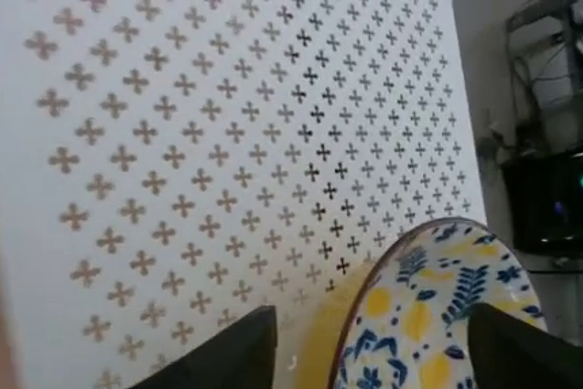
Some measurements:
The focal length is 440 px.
<question>Estimate the camera's range to the white perforated rack seen at 229,176.
[1] 2 inches [2] 1 inch [3] 4 inches [4] 7 inches</question>
<answer>4</answer>
<question>Is the white perforated rack seen at 229,176 within 1 inch of the gripper's line of approach?
[1] No [2] Yes</question>
<answer>1</answer>
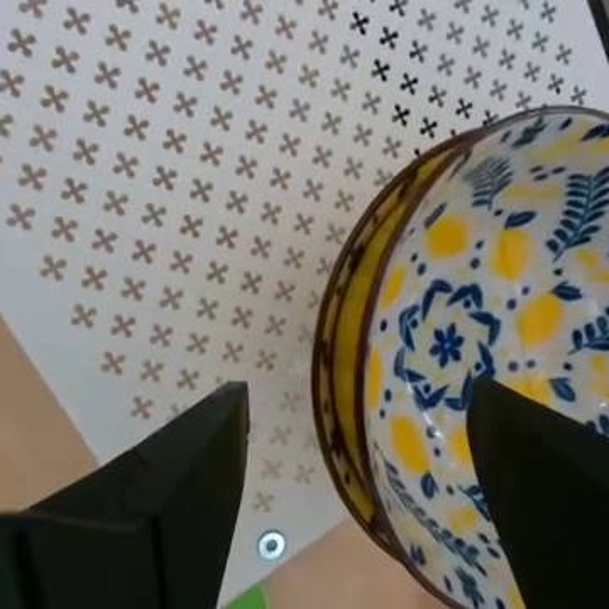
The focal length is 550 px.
<question>Estimate the camera's range to the stacked yellow floral bowls seen at 526,340.
[1] 16 inches [2] 4 inches [3] 6 inches [4] 10 inches</question>
<answer>3</answer>
<question>Is the stacked yellow floral bowls seen at 526,340 within 1.6 inches of the gripper's line of approach?
[1] Yes [2] No</question>
<answer>2</answer>
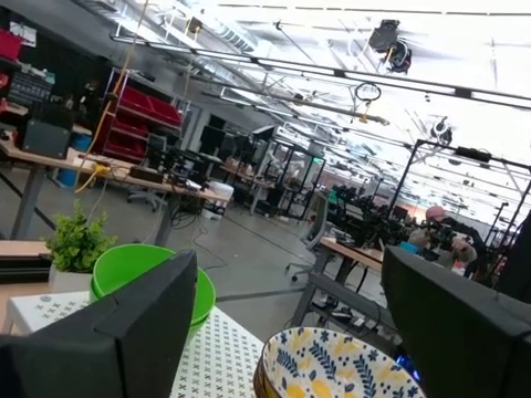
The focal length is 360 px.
<question>Estimate the camera's range to the yellow floral bowl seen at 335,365.
[1] 6 inches [2] 3 inches [3] 1 inch [4] 12 inches</question>
<answer>4</answer>
